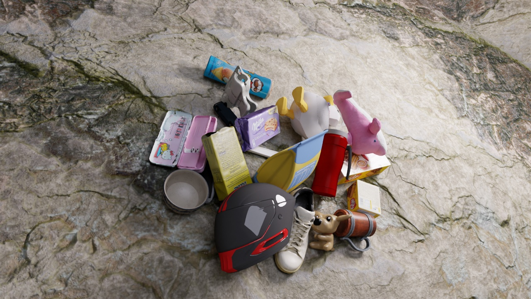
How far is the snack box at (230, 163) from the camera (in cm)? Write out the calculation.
Edge pixels: (204, 135), (225, 198)
Physical span across the line of sight ~ 17.9 cm
Span in pixels = sqrt((225 - 204)**2 + (198 - 135)**2) = 66 px
Focal length ~ 380 px
Distance = focal length * physical span / span in pixels = 380 * 17.9 / 66 = 103.1 cm
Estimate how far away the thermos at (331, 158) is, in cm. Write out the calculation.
Edge pixels: (343, 131), (325, 196)
Physical span across the line of sight ~ 20.5 cm
Span in pixels = sqrt((343 - 325)**2 + (196 - 131)**2) = 67 px
Distance = focal length * physical span / span in pixels = 380 * 20.5 / 67 = 116.3 cm
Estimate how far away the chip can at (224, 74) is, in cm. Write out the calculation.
Edge pixels: (206, 65), (271, 91)
Physical span across the line of sight ~ 23.4 cm
Span in pixels = sqrt((271 - 206)**2 + (91 - 65)**2) = 70 px
Distance = focal length * physical span / span in pixels = 380 * 23.4 / 70 = 127.0 cm
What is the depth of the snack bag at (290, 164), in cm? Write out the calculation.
Edge pixels: (253, 177), (327, 132)
Physical span across the line of sight ~ 24.2 cm
Span in pixels = sqrt((327 - 253)**2 + (177 - 132)**2) = 87 px
Distance = focal length * physical span / span in pixels = 380 * 24.2 / 87 = 105.7 cm
